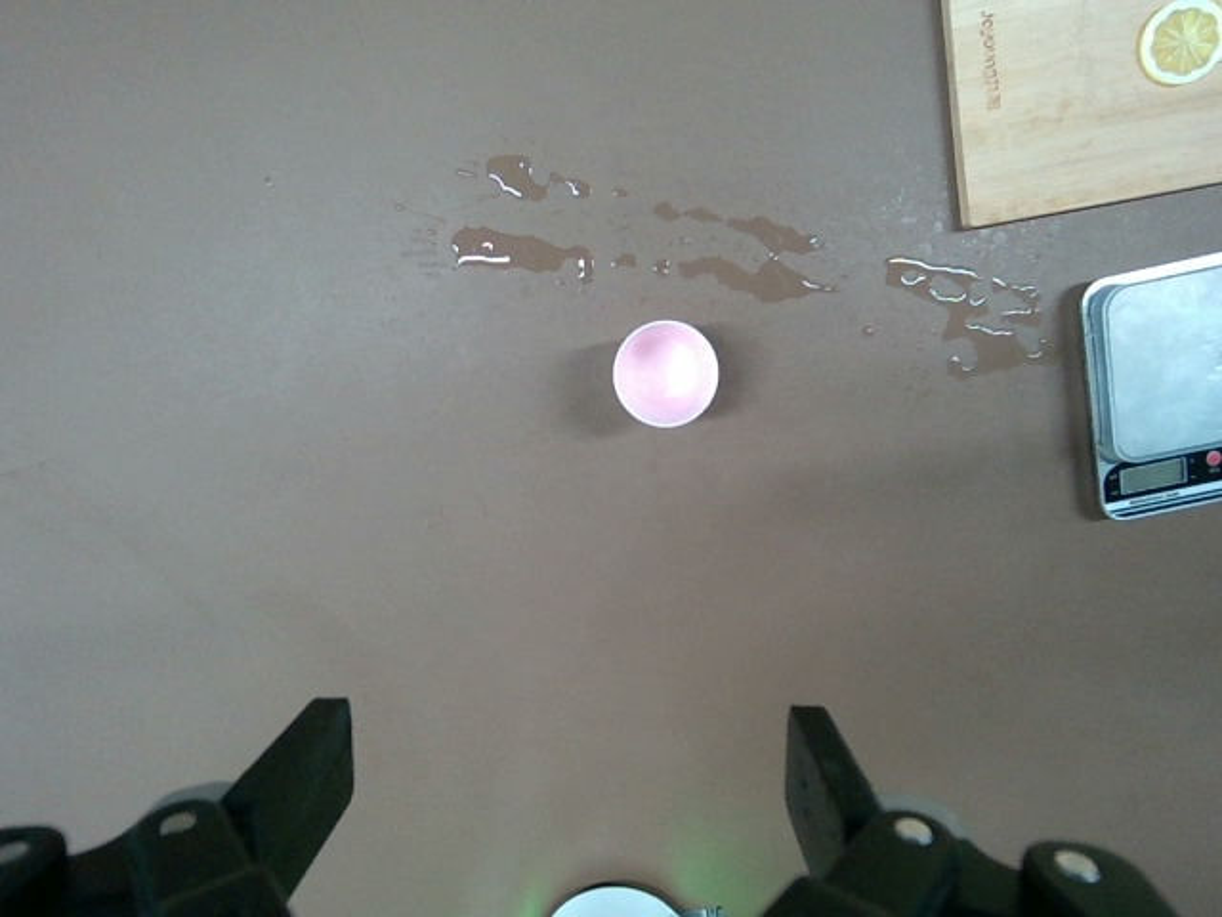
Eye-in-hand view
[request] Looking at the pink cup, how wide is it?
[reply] 8.0cm.
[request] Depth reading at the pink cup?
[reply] 57.3cm.
